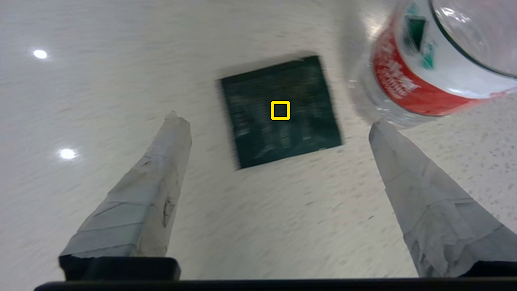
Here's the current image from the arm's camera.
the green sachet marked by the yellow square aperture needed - 0.08 meters.
